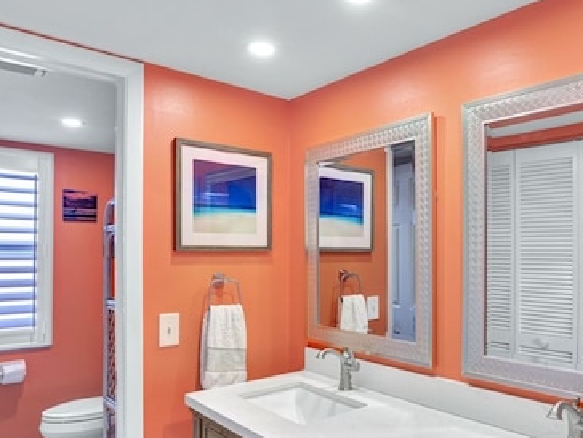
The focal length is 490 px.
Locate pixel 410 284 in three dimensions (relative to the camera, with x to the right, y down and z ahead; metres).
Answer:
(0.46, 0.25, 1.81)

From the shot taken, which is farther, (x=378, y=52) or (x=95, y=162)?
(x=95, y=162)

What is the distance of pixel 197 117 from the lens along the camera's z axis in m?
2.29

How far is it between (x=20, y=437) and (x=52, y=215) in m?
1.50

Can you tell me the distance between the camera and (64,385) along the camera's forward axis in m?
3.59

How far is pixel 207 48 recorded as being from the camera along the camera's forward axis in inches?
78.8

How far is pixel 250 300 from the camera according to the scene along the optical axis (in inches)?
93.3

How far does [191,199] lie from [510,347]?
4.74 ft

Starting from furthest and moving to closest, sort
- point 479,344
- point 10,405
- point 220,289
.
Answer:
1. point 10,405
2. point 220,289
3. point 479,344

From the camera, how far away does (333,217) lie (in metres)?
2.21

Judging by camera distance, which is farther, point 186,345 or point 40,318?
point 40,318

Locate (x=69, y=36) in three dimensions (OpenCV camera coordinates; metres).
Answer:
(-0.78, -0.65, 1.96)

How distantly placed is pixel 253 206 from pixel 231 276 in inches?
14.0

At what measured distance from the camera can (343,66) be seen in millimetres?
2101

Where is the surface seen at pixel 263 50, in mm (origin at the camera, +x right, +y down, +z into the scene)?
(-94, -642, 1987)

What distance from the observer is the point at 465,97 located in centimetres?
168

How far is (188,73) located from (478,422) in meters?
1.84

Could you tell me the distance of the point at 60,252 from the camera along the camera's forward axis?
143 inches

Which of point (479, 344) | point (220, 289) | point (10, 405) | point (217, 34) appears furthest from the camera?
point (10, 405)

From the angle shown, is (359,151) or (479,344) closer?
(479,344)

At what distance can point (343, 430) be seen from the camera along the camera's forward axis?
1501 mm

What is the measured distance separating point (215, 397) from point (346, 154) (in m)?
1.15

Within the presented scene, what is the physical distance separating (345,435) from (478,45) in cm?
137
